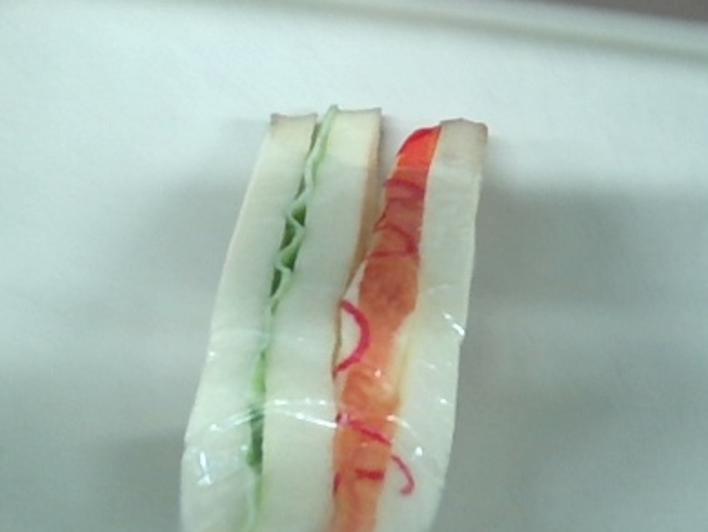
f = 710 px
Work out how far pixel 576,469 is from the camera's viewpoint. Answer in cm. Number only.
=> 20.5
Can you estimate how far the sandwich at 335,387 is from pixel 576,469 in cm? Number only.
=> 12.1
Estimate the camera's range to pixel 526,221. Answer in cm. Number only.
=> 18.8
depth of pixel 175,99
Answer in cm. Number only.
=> 18.1
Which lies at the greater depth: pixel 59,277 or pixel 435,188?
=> pixel 59,277
